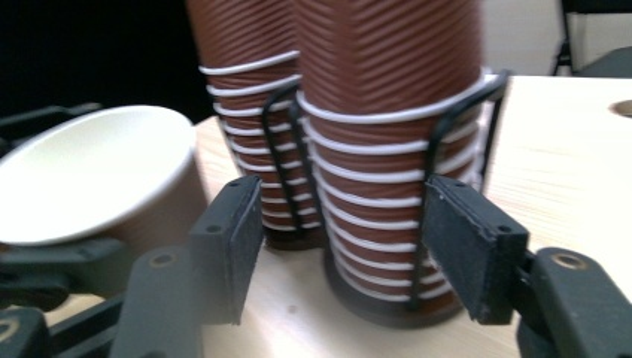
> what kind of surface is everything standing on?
a pale, light-coloured tabletop
> Is it the point at (395, 24) or the point at (531, 188) that's closer to the camera?
point at (395, 24)
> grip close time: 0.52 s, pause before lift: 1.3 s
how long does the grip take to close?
it takes 0.52 s to close.
> the depth at the point at (342, 60)? I need it in cm. Number only.
12.4
> From the camera, how far is the held cup seen at (91, 170)? I need it in cm. Number only.
17.2
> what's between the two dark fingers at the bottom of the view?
a stack of brown cups in a black wire holder is between them.
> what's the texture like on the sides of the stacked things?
they have fine ridges running around them, like ripple-wall paper.
